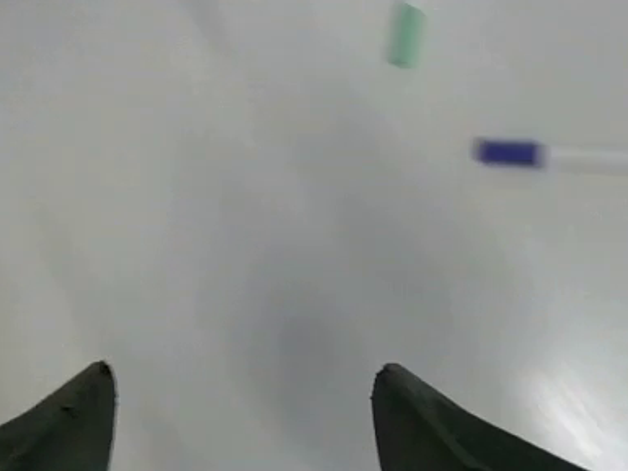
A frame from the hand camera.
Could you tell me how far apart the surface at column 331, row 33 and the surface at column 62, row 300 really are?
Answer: 235 millimetres
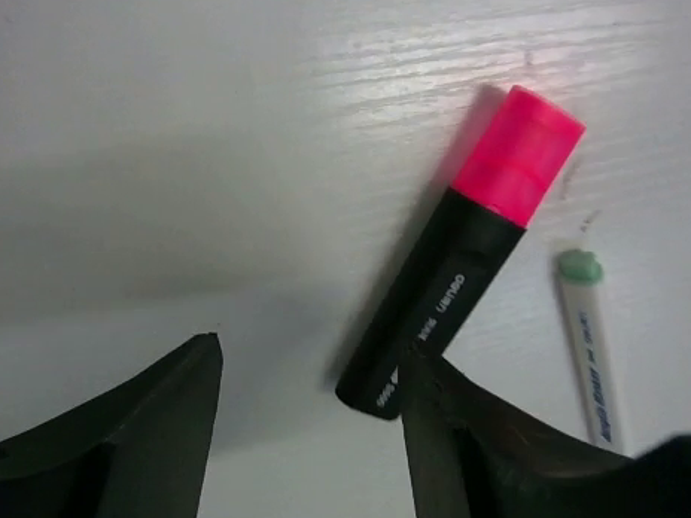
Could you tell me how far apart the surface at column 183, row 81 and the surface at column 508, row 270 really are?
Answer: 113 millimetres
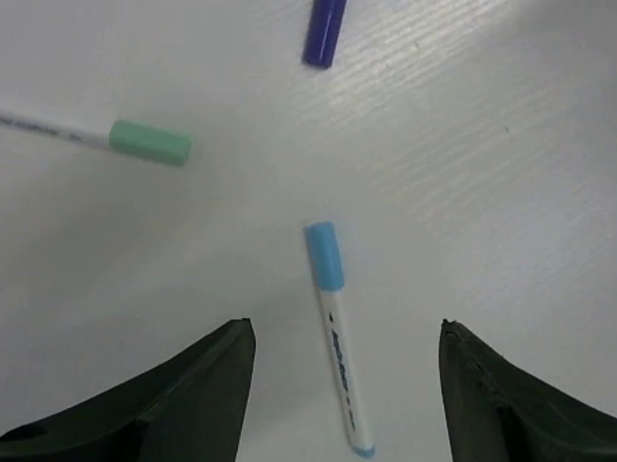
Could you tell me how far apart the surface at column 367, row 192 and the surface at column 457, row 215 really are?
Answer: 45 millimetres
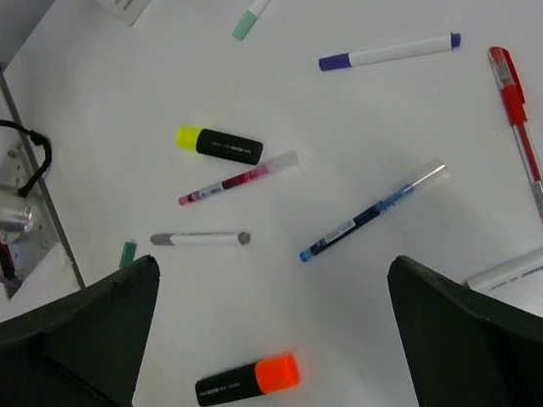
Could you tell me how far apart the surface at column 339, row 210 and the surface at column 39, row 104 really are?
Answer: 521 millimetres
